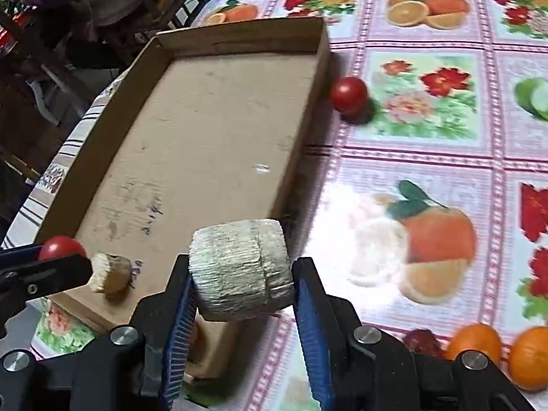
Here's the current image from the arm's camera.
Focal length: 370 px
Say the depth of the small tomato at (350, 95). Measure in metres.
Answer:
Approx. 0.267 metres.
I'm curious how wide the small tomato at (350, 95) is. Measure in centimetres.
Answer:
Approx. 3.0 centimetres.
